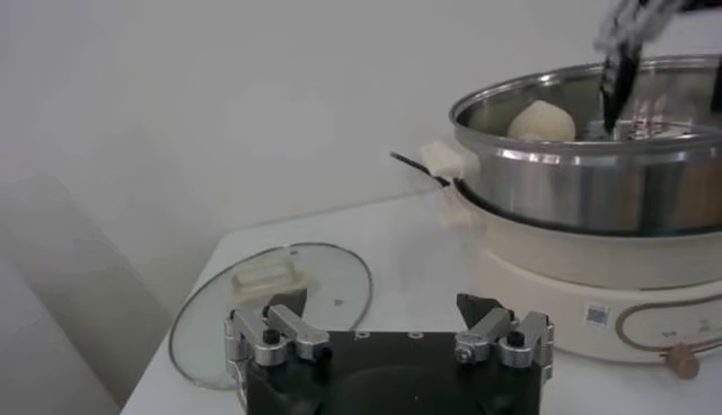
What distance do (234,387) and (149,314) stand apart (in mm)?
545

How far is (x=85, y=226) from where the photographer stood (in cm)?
71.8

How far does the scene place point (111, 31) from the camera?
0.57 m

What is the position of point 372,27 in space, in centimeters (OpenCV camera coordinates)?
(1.6, -28.9, 59.0)

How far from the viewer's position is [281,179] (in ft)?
2.29

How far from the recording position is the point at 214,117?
64.2cm

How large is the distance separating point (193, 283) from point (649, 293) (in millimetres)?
776

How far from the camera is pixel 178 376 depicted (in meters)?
0.43

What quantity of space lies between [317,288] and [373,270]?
0.09 m

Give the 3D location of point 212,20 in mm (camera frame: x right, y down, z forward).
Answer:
(-235, -294, 575)

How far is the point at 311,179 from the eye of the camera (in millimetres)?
702

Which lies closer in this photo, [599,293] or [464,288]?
[599,293]

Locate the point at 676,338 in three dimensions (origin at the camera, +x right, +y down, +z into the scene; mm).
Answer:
(258, 107, 302)

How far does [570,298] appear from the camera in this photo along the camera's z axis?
320 mm

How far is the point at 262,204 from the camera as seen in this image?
2.359 feet

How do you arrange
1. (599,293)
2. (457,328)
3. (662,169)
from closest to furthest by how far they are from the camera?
(662,169)
(599,293)
(457,328)

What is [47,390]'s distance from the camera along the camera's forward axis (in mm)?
611

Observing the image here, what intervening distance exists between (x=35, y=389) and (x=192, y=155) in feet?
1.49

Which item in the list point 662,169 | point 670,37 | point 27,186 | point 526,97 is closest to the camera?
point 662,169

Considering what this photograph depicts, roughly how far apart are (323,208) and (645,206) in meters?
0.55

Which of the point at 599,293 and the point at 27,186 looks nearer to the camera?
the point at 599,293

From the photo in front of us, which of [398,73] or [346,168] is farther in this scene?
[346,168]

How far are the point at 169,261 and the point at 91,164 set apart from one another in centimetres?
23.1
